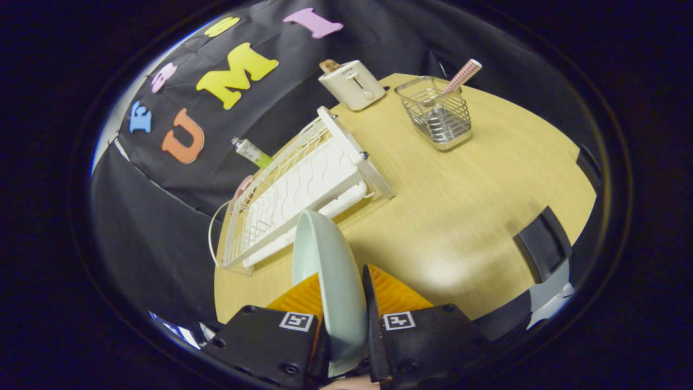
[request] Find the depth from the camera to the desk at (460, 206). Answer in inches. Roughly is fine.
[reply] 7 in
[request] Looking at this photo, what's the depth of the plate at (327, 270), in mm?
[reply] 91 mm
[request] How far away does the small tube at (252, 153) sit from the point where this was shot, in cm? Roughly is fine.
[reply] 53 cm
